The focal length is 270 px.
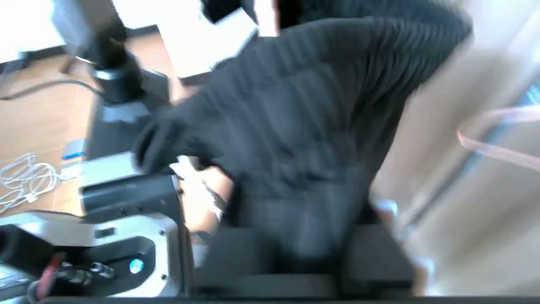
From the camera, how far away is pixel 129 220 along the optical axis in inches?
16.06

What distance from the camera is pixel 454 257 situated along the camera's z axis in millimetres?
935

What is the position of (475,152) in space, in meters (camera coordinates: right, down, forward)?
(0.538, -0.002, 0.690)

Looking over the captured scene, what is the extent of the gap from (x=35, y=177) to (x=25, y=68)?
1.39m

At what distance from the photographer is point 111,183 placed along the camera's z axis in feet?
1.41

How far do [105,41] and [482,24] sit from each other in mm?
761

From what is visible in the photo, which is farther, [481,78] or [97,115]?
[481,78]

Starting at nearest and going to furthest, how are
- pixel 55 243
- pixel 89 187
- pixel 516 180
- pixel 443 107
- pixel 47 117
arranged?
1. pixel 55 243
2. pixel 89 187
3. pixel 516 180
4. pixel 443 107
5. pixel 47 117

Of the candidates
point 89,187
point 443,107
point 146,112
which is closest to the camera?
point 89,187

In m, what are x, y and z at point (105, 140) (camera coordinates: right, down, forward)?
(-0.288, -0.023, 0.483)

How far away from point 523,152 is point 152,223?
0.75 m

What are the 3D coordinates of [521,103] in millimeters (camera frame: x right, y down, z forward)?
(514, -100, 538)

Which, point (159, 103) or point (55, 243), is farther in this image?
point (159, 103)

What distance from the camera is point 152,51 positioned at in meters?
2.03

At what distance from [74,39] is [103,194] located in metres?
0.24

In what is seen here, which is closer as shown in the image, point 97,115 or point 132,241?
point 132,241

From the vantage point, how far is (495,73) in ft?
2.01

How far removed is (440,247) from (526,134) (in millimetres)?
603

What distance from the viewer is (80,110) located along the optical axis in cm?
195.8

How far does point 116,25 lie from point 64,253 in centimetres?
34.1

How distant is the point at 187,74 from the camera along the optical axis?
6.180ft

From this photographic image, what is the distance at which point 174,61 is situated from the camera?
1.78m

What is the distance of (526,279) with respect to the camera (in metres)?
0.72
